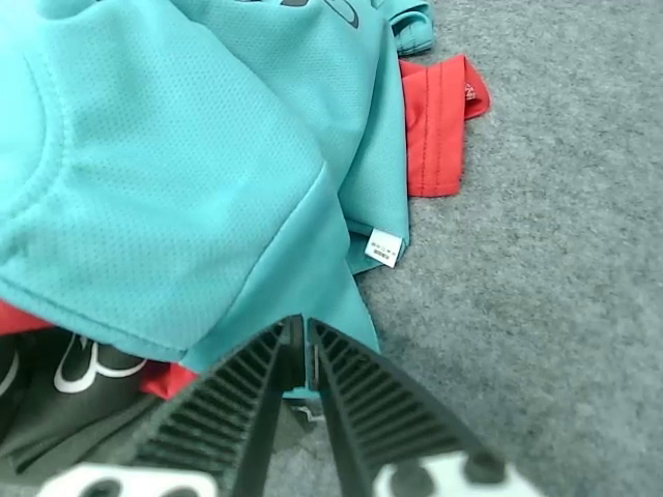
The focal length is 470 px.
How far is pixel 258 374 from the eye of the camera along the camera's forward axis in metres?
0.102

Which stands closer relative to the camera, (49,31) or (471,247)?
(49,31)

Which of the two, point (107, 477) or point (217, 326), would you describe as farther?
point (217, 326)

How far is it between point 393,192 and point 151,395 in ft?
0.397

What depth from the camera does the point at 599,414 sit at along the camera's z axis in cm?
18.5

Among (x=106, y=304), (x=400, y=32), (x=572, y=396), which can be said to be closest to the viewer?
(x=106, y=304)

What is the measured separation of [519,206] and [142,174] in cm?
17.4

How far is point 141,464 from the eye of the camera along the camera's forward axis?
0.078 metres

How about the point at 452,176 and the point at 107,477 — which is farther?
the point at 452,176

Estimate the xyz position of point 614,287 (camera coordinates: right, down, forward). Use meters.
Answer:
(0.126, 0.016, 0.208)

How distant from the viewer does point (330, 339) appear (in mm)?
125

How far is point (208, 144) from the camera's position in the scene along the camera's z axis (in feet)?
0.414

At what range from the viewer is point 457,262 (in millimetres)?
209

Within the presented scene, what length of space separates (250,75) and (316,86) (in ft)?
0.144

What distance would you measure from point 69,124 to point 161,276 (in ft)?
0.131

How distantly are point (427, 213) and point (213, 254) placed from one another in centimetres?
12.7

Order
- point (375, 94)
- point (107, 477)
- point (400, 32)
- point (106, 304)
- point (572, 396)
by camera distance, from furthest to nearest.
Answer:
point (400, 32) > point (375, 94) > point (572, 396) > point (106, 304) > point (107, 477)

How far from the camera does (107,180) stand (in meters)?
0.107

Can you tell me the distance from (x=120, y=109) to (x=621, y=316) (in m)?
0.207

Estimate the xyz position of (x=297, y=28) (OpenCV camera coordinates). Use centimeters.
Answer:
(-1.2, -8.3, 17.5)

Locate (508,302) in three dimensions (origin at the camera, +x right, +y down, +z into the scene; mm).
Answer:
(77, 23, 202)

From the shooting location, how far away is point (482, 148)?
0.235 m

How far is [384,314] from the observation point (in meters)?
0.196
